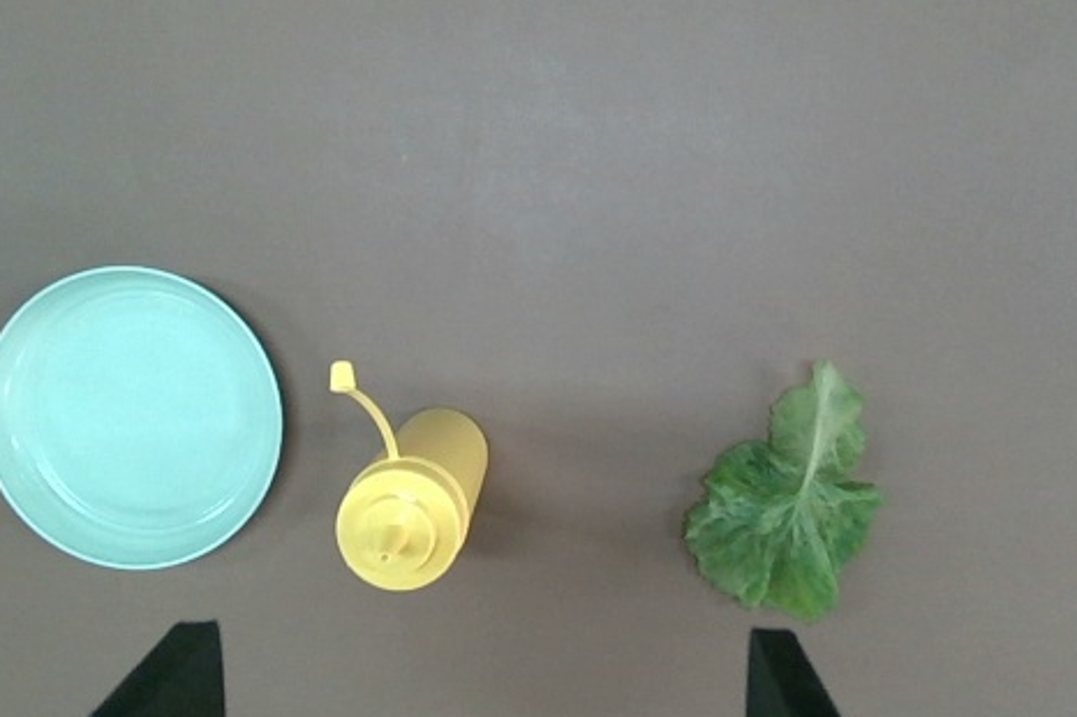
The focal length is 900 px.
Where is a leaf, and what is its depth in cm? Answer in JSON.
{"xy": [789, 503], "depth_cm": 57.8}
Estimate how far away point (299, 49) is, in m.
0.58
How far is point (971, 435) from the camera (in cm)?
59.1
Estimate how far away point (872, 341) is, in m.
0.59
